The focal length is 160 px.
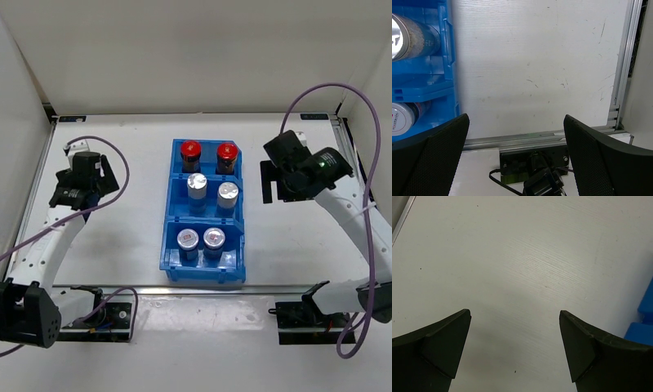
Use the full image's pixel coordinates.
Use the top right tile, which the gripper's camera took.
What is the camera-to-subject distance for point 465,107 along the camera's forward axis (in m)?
0.371

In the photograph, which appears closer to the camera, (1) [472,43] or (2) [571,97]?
(1) [472,43]

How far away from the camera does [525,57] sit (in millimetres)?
359

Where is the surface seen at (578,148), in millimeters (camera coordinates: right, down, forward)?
(39, 33, 110)

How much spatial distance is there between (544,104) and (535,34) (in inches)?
6.51

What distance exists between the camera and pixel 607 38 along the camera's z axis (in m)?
0.379

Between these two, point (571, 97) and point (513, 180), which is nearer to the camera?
point (571, 97)

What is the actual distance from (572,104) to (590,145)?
341 millimetres

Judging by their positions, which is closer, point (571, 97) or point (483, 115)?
point (483, 115)

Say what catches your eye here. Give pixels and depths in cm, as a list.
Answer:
- aluminium rail [624,61]: 42.8 cm

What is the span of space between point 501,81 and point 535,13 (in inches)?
6.39

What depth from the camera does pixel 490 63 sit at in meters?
0.350

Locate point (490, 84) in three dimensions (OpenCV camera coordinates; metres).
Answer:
(-0.073, -0.035, 0.365)

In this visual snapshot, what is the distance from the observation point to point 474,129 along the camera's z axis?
1.288 ft

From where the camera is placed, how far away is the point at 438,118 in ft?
1.194

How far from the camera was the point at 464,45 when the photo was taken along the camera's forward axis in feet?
1.078

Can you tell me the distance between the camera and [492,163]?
0.427 meters

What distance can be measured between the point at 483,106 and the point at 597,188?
1.067 feet
